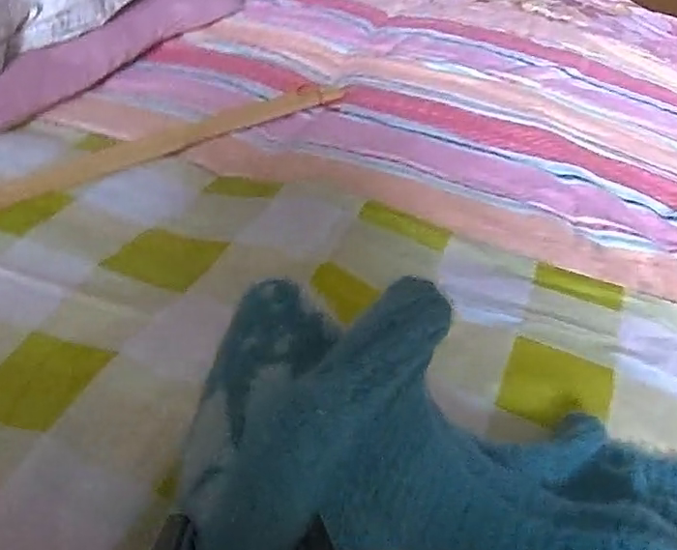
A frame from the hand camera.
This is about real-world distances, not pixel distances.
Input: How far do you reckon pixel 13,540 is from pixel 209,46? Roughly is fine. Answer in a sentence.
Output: Measured in 3D, the distance from pixel 13,540 to pixel 209,46 is 21 in.
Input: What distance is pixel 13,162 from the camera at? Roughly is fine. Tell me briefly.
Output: The distance from the camera to pixel 13,162 is 18 in.
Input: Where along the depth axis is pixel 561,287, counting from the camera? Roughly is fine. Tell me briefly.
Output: Measured from the camera, pixel 561,287 is 17 in away.
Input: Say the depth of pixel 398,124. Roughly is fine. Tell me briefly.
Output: Pixel 398,124 appears at a camera distance of 23 in.
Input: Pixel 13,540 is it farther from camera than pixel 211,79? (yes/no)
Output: no
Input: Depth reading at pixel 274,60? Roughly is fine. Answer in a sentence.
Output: From where the picture was taken, pixel 274,60 is about 26 in away.
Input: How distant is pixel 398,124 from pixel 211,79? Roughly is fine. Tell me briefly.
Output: The Euclidean distance from pixel 211,79 to pixel 398,124 measures 7 in.
